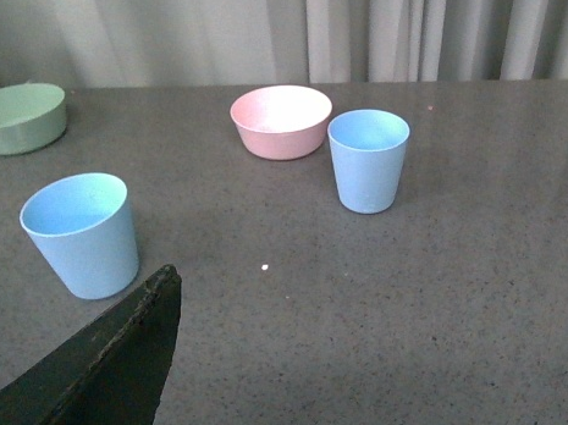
How far should you strafe to line up with the cup at pixel (91, 231), in centimeters? Digits only. Count left as positive.

19

what's the forward distance to the cup at pixel (91, 231) from the fingertips along the tool axis
I need it in centimeters. Digits only.

20

